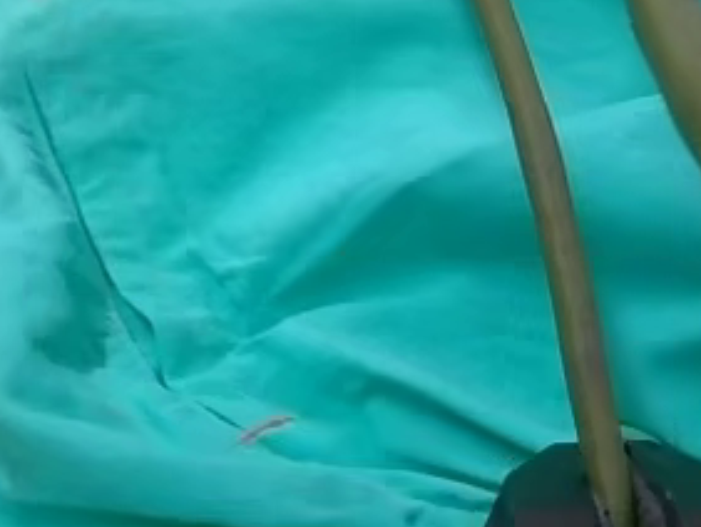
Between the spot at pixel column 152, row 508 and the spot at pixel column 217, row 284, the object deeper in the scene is the spot at pixel column 217, row 284.
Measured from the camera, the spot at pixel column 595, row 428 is 82 mm away.
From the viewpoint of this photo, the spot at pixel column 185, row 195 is 150 mm away.
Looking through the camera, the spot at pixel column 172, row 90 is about 157 mm away.
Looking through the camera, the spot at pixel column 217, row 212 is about 147 mm away.
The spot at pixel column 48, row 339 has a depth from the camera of 132 mm.
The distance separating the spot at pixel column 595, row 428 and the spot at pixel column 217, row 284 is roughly 71 mm.
